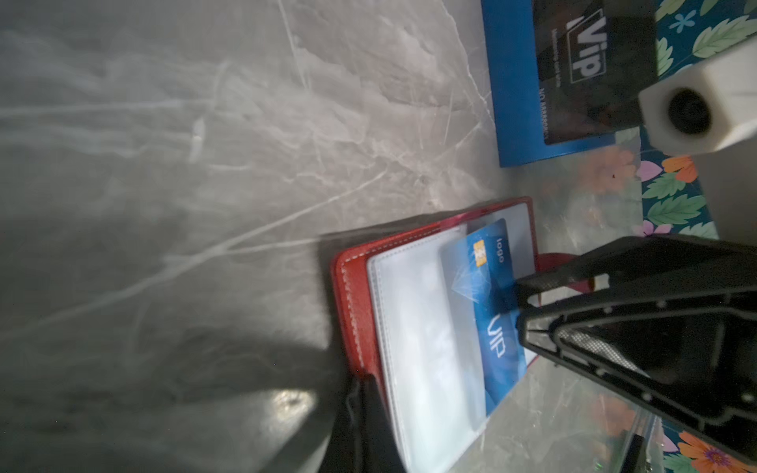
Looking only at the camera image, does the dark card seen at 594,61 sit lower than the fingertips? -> No.
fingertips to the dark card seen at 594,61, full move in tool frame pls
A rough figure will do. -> Right: 121mm, then up: 103mm, then forward: 103mm.
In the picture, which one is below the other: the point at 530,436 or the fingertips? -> The point at 530,436.
